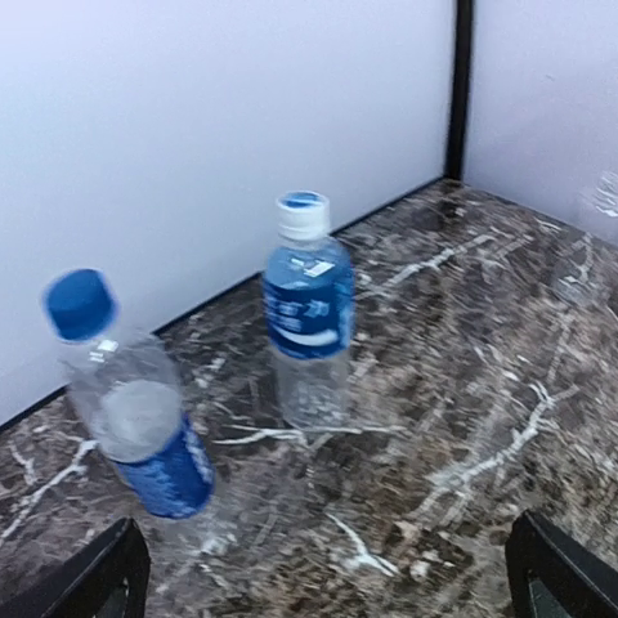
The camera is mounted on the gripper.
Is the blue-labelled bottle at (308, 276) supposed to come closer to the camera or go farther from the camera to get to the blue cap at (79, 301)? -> closer
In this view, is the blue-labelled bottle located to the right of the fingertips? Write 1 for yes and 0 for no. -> 0
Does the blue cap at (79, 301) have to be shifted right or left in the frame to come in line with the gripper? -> right
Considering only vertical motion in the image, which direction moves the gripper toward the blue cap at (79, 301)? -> up
